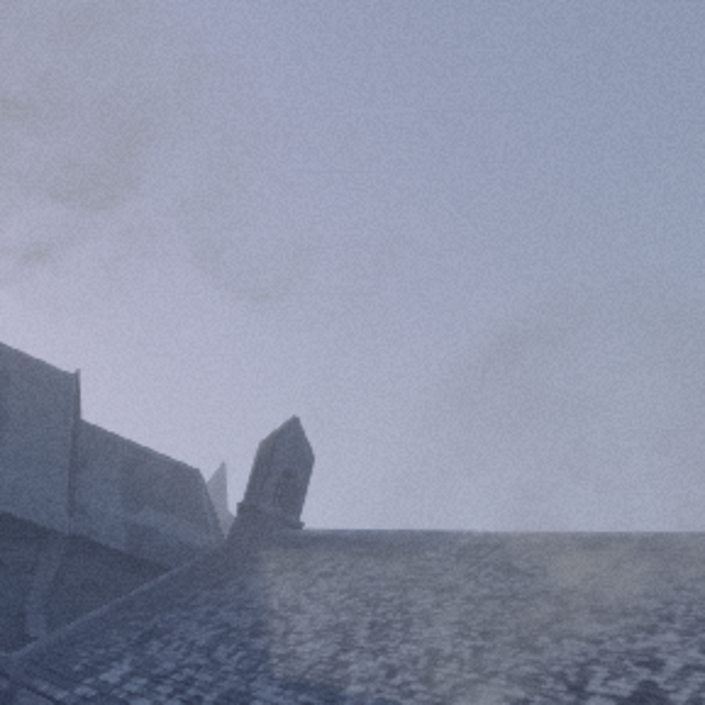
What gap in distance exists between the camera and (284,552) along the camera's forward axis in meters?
22.2

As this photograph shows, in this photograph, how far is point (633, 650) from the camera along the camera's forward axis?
11859mm

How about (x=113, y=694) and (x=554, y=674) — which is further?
(x=113, y=694)

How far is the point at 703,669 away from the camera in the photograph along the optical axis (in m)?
10.9

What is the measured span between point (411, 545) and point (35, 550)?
38.1 feet

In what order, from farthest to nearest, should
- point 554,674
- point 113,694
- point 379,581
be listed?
point 379,581 > point 113,694 > point 554,674

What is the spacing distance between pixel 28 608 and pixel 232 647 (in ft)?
29.2

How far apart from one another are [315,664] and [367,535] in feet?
23.8

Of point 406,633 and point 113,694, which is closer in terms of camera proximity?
point 406,633

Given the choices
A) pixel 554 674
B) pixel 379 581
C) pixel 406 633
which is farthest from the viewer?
pixel 379 581

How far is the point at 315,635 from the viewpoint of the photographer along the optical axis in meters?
15.6

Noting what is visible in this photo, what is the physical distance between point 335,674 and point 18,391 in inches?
686

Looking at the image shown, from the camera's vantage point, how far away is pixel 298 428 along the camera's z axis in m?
26.7

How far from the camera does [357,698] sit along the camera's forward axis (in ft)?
41.2

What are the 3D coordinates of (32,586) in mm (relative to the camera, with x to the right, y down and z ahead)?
(-9815, 7224, 22191)

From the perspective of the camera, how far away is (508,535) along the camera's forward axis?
18035 mm

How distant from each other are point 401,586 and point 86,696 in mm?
7477

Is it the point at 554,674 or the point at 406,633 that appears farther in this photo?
the point at 406,633

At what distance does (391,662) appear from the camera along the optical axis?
44.2 feet

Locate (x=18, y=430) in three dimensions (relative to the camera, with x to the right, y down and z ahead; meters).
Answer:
(-11.20, 2.66, 24.69)

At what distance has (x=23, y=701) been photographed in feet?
60.0

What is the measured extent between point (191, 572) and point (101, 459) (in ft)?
21.5

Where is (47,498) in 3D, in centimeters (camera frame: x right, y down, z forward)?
(-976, 472, 2346)
